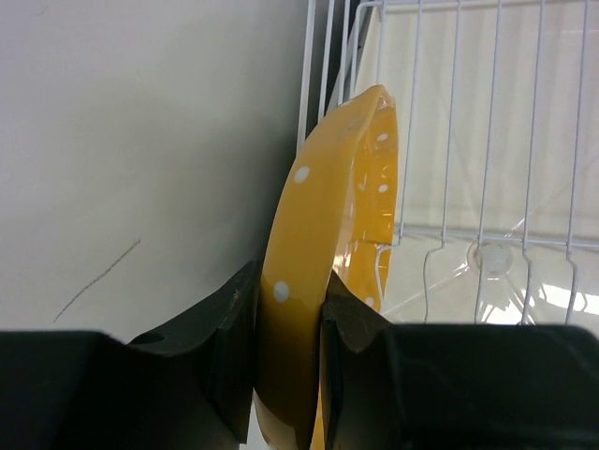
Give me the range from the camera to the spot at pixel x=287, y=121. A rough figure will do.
42 centimetres
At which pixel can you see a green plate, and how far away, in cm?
I can't see the green plate here.
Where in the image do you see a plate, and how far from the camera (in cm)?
x=323, y=225, 11 centimetres
